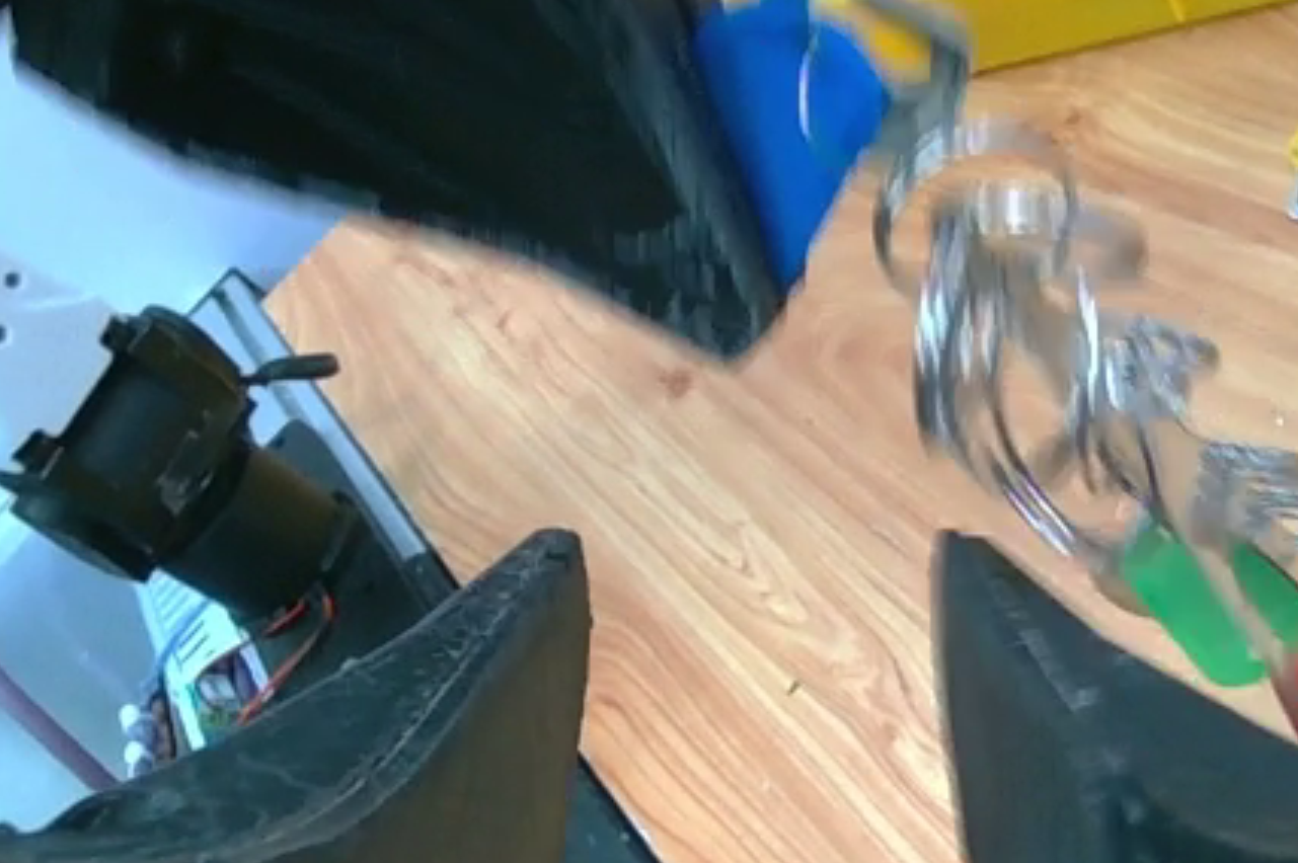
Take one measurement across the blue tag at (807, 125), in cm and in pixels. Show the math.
Physical size ≈ 1.8 cm
Opposite edges: (737, 150), (889, 97)
Apparent size = √((889 − 737)² + (150 − 97)²) = 161 px
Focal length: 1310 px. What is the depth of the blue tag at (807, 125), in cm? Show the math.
Distance from the camera = focal length × physical size / apparent size = 1310 × 1.8 / 161 = 14.6 cm
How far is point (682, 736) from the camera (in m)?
0.408
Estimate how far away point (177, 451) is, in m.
0.471
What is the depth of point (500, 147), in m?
0.145
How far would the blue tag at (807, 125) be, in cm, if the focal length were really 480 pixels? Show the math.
Distance from the camera = focal length × physical size / apparent size = 480 × 1.8 / 161 = 5.4 cm
